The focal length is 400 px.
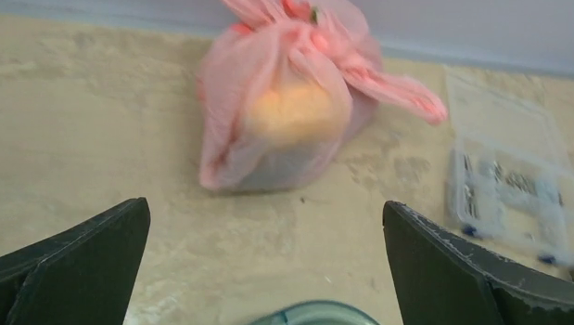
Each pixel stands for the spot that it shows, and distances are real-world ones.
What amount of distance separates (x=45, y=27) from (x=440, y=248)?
0.525 m

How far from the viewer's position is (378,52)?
493mm

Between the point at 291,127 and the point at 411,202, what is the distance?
22.3 cm

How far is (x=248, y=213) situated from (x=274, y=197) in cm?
3.7

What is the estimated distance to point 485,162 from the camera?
0.573 metres

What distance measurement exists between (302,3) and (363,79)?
0.365 ft

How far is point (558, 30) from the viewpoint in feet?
2.188

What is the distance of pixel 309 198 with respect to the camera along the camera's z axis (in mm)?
470

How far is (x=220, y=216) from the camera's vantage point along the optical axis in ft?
1.404

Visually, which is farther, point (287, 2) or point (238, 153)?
point (287, 2)

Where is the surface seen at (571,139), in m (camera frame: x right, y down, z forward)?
(0.481, -0.038, 0.668)

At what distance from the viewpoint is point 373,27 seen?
60.5 cm

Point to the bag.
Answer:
[286, 104]

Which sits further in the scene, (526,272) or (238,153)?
(238,153)

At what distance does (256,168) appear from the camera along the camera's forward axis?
400 millimetres

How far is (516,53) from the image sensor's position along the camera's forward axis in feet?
2.334

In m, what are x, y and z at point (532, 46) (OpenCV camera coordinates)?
(0.440, -0.207, 0.701)
